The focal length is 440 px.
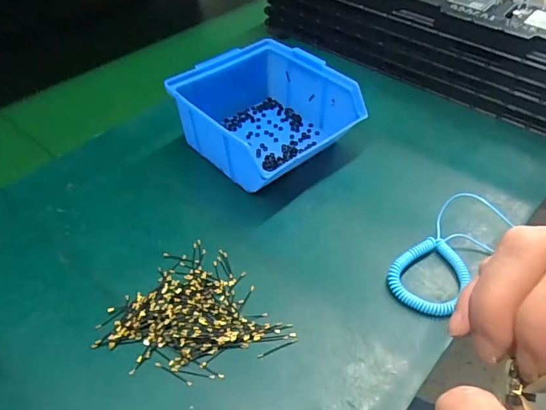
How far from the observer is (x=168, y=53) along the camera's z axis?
1.908 ft

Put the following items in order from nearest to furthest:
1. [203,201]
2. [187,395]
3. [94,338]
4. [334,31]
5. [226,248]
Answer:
[187,395]
[94,338]
[226,248]
[203,201]
[334,31]

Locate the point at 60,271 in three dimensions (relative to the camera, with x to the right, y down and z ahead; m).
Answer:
(-0.155, 0.049, 0.331)

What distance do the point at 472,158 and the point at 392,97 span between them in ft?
0.377

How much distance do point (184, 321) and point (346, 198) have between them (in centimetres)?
16.7

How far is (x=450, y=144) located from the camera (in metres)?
0.415

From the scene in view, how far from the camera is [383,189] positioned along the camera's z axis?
38.1cm

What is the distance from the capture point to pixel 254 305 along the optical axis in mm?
302

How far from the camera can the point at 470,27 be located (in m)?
0.410

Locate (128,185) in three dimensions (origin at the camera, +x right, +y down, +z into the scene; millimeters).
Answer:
(-125, -17, 389)

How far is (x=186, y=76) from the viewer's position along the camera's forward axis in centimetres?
38.7

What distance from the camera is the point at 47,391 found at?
0.273 meters

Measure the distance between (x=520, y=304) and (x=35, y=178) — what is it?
393 millimetres

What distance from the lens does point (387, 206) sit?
1.211ft

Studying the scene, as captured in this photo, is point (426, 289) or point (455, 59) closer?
point (426, 289)

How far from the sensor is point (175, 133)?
42.5cm

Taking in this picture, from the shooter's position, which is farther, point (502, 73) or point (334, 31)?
point (334, 31)

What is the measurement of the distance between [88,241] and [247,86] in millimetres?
208

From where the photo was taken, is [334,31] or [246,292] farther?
[334,31]

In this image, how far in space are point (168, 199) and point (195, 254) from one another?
0.068 metres

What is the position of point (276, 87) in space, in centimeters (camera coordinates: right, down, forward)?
(0.4, -12.0, 44.7)

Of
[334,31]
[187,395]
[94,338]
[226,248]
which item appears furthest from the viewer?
[334,31]

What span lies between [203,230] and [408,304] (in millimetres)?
165
